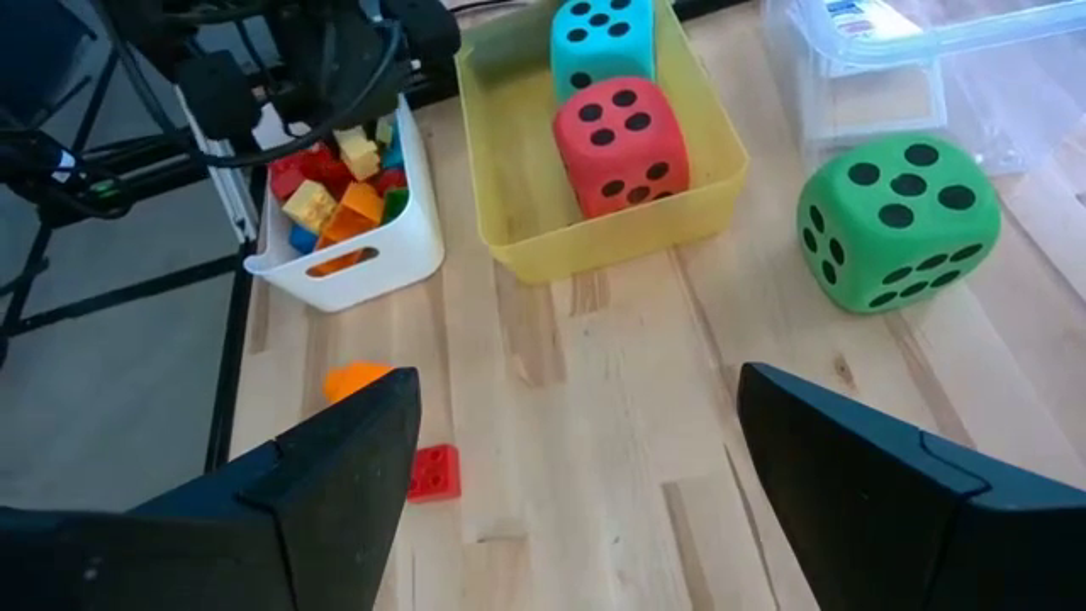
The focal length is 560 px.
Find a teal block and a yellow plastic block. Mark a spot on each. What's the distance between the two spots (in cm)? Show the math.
Teal block: pixel (601, 28), depth ~ 43.0 cm
Yellow plastic block: pixel (311, 204), depth ~ 44.6 cm
Offset across the image ~ 26.9 cm
Depth offset = 44.6 - 43.0 = 1.6 cm
Distance = sqrt(offset across the image**2 + depth offset**2) = sqrt(26.9**2 + 1.6**2) = 26.9 cm
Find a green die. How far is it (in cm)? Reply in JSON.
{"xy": [900, 204], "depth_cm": 30.1}
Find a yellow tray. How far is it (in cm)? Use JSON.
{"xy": [545, 243], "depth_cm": 37.7}
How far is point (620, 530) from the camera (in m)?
0.333
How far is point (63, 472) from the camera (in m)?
1.532
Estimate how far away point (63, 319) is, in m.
1.848
